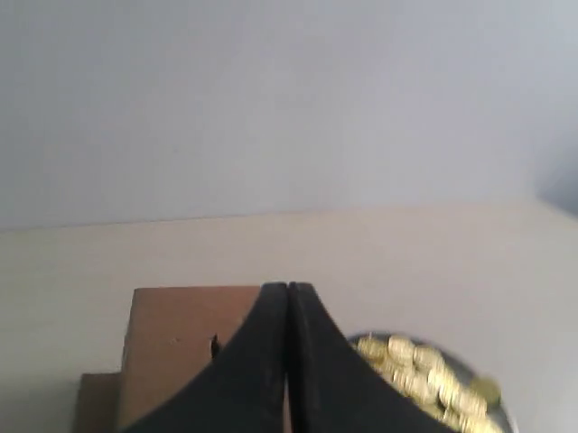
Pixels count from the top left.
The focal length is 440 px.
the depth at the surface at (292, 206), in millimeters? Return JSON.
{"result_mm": 801}
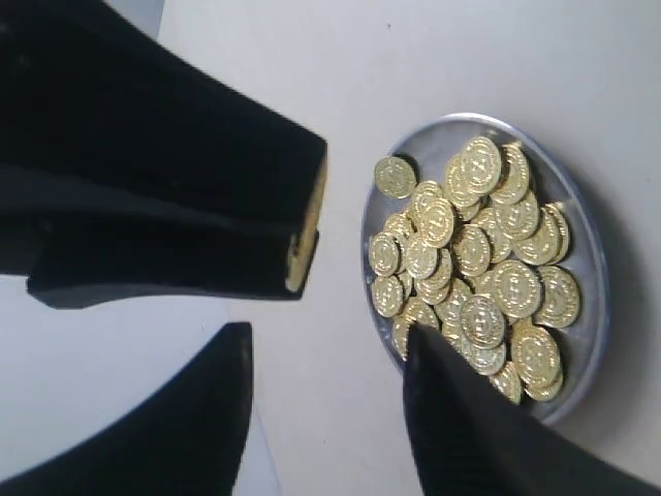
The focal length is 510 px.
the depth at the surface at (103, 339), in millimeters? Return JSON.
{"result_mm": 628}
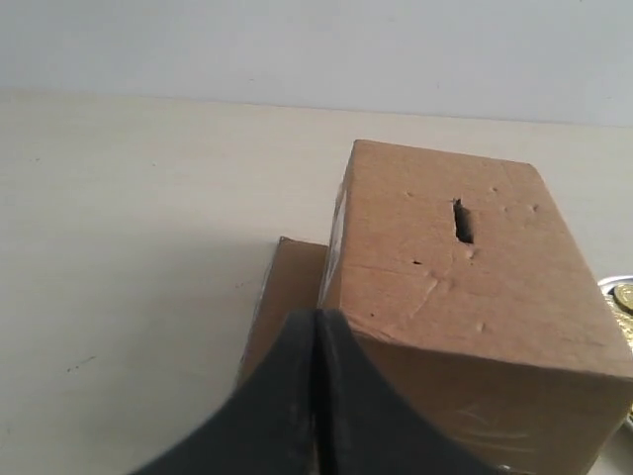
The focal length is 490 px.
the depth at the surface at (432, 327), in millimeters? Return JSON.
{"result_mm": 218}
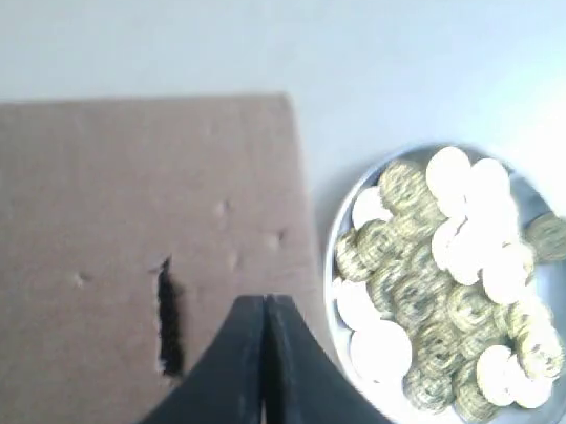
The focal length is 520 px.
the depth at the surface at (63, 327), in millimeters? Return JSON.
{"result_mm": 189}
